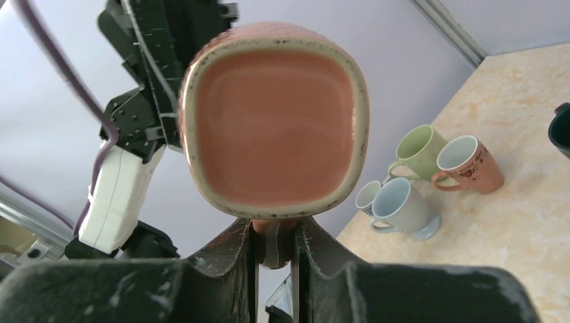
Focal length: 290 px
[request] From the camera, how far is the spot at (253, 53) (centimetres)? Leave out the unit.
[reply] 8.4
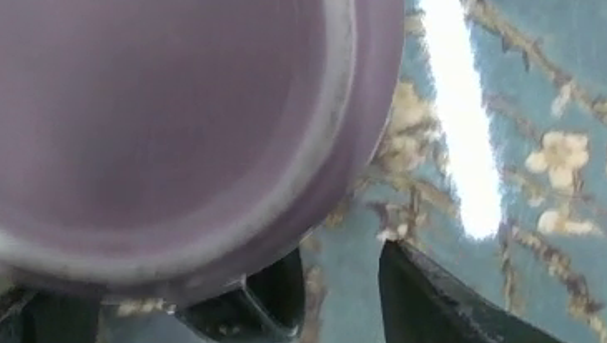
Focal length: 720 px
[request] From the camera, how far is the spot at (42, 130) (centimetres)? Leave out the unit.
[reply] 9.9
